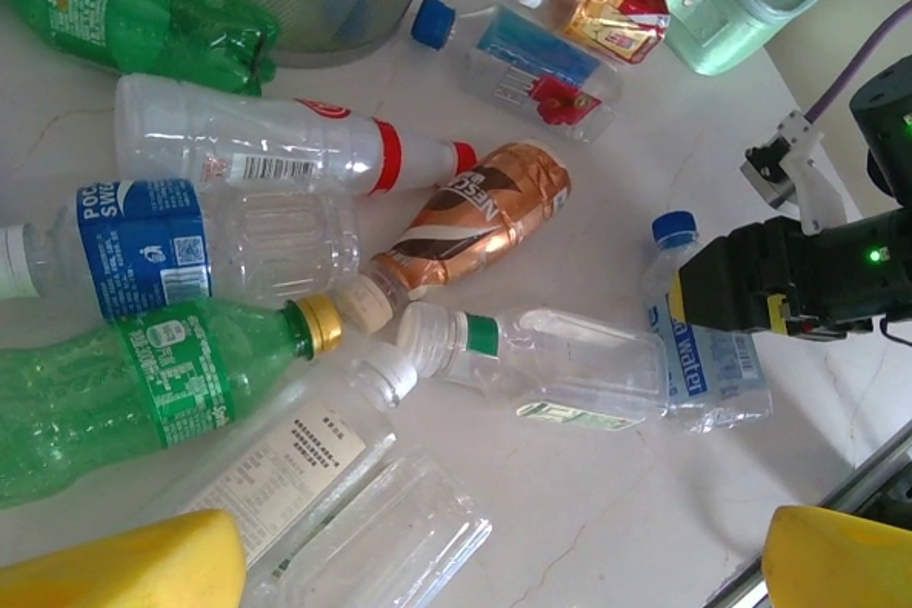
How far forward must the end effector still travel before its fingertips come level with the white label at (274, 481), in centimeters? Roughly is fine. 13 centimeters
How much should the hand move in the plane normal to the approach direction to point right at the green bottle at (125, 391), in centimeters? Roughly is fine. Left: 15 centimeters / down: 6 centimeters
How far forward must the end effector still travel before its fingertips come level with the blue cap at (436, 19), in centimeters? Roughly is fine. 40 centimeters
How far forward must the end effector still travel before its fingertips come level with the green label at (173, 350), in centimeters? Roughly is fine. 15 centimeters
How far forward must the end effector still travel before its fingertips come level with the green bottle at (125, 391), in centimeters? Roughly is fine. 13 centimeters
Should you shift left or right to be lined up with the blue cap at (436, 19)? Left
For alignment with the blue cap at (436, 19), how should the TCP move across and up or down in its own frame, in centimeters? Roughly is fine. Left: 4 centimeters / up: 8 centimeters
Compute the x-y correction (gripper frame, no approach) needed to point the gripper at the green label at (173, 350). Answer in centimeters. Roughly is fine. Left: 13 centimeters / down: 5 centimeters
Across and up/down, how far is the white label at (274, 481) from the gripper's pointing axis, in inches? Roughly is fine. Left: 4 inches / down: 4 inches
